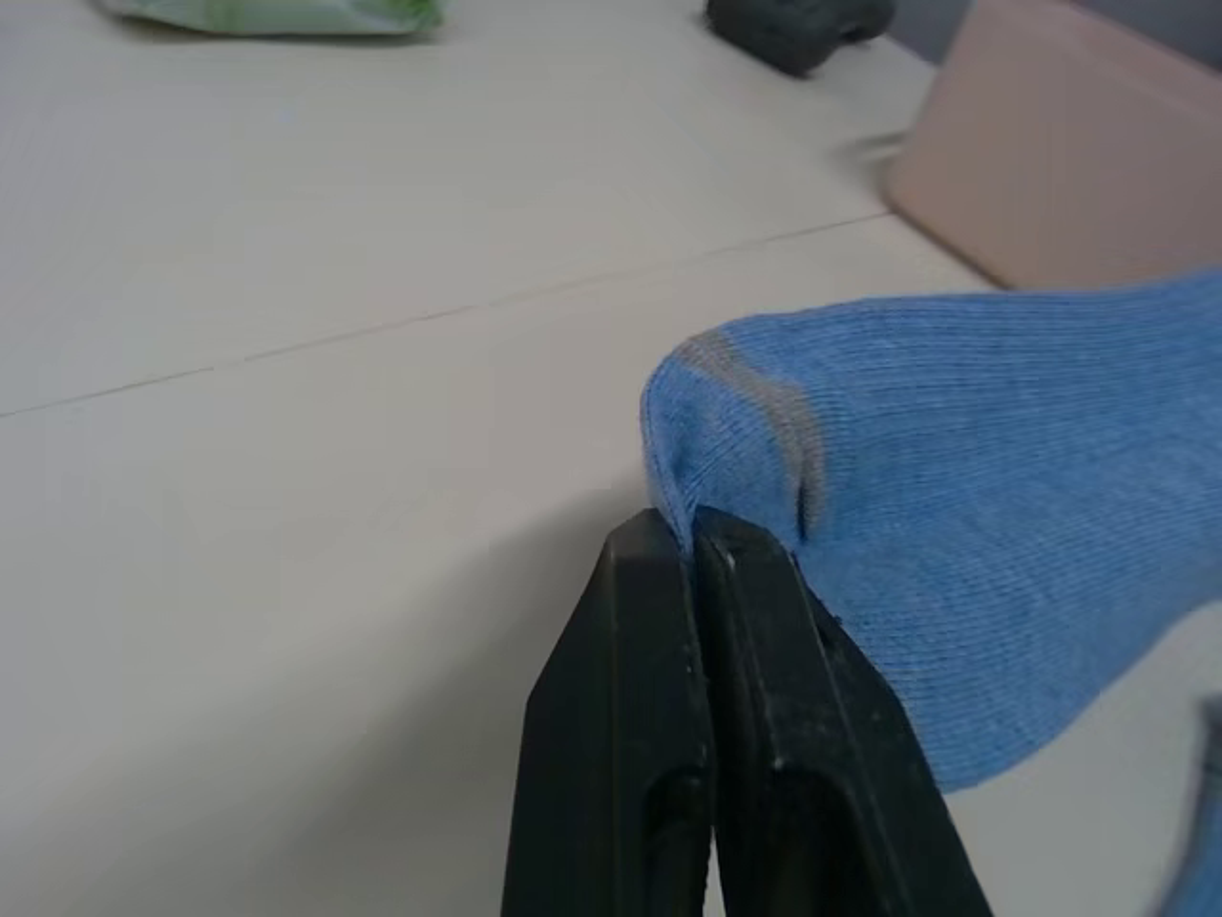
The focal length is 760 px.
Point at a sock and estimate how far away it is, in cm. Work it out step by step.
Pixel: (986, 472)
Endpoints: (927, 299), (967, 785)
Apparent size = √((967 - 927)² + (785 - 299)²) = 488 px
True size ≈ 7.7 cm
Distance = focal length × true size / apparent size = 760 × 7.7 / 488 = 12.0 cm
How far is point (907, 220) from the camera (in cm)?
39.5
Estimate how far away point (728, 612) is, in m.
0.070
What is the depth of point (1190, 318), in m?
0.147
